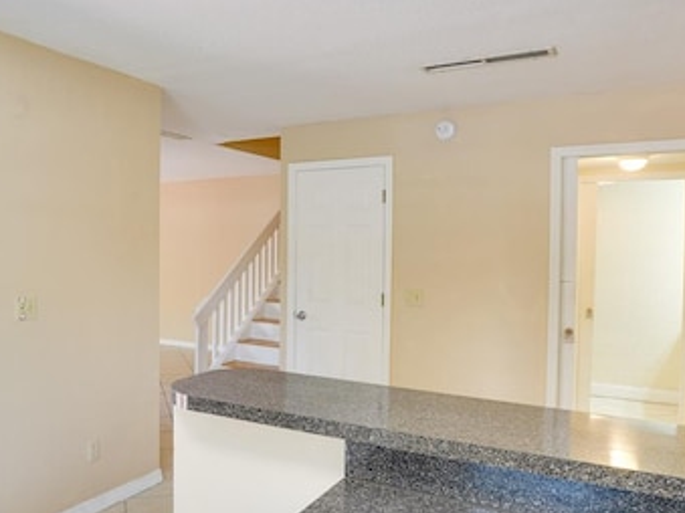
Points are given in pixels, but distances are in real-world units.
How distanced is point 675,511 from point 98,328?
262cm

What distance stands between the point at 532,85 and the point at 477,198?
77 centimetres

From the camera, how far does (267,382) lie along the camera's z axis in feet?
5.63

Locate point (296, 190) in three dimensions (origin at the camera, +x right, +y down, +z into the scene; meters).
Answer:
(-0.37, -0.49, 4.55)

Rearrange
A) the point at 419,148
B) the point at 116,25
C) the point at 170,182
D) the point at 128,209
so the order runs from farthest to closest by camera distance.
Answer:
the point at 170,182, the point at 419,148, the point at 128,209, the point at 116,25

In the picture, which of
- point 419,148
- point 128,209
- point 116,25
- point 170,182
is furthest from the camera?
point 170,182

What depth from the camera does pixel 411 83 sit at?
3.54 m

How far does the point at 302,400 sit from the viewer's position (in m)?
1.53

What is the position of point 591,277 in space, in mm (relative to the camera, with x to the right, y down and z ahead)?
(2195, 199, 5932)

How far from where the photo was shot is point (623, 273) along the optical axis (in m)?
6.00

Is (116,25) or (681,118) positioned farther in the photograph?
(681,118)

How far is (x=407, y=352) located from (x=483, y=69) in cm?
190

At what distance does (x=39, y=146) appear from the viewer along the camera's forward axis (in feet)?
8.76

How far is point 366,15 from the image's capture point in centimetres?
250

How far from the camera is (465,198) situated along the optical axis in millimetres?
4122

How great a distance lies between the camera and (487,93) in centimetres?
379

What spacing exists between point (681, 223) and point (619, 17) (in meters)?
3.77

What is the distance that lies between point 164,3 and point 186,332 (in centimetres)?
621

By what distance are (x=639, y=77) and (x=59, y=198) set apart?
10.2ft

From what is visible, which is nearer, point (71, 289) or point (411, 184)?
point (71, 289)

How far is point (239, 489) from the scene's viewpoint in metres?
1.51

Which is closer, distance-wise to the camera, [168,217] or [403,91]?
[403,91]

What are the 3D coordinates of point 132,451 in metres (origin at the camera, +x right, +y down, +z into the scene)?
(-1.20, 1.11, 3.25)
